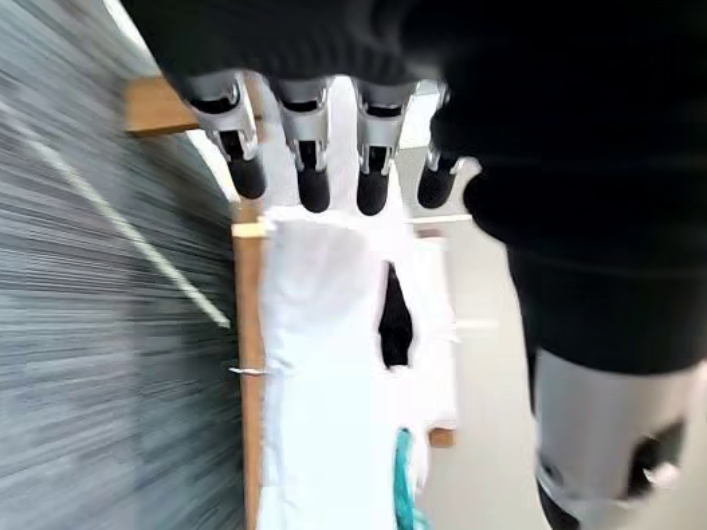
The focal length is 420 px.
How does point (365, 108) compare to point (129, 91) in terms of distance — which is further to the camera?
point (129, 91)

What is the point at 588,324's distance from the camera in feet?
0.255

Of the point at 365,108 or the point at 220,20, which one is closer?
the point at 220,20

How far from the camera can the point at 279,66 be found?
8.4 centimetres

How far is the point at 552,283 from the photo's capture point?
7.9cm

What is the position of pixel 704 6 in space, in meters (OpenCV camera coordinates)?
(0.039, -0.028, 0.047)

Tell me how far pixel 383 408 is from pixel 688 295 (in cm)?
88.7

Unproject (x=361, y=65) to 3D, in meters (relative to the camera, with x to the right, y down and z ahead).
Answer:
(0.002, -0.036, 0.079)

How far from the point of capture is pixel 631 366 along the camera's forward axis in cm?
7.8

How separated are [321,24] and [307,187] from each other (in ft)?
0.352

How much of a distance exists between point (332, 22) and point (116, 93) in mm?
1025

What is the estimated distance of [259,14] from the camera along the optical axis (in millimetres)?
74

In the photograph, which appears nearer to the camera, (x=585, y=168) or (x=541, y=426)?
(x=585, y=168)

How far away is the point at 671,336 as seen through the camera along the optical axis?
0.072 m

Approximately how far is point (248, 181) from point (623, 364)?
13.5 centimetres

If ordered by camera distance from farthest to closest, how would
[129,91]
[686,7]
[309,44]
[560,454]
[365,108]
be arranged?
1. [129,91]
2. [365,108]
3. [560,454]
4. [309,44]
5. [686,7]

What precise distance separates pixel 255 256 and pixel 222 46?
2.721ft

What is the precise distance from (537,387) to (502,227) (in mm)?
46

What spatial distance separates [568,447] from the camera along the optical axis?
98 mm

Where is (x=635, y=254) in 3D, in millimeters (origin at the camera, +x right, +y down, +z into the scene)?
(43, -2, 63)

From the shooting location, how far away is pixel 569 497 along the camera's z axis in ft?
0.345

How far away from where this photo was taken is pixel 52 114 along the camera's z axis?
0.793 m

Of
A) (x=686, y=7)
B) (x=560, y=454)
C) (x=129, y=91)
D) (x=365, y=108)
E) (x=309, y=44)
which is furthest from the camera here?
(x=129, y=91)
